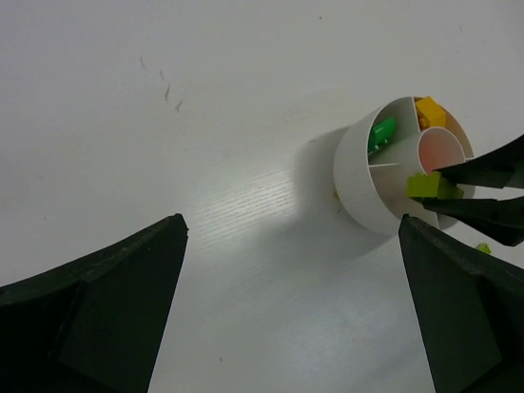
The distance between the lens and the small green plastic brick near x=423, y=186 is 33.5 centimeters.
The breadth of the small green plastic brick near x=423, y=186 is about 2.3 centimeters.
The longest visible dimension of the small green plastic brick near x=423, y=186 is 4.4 centimeters.
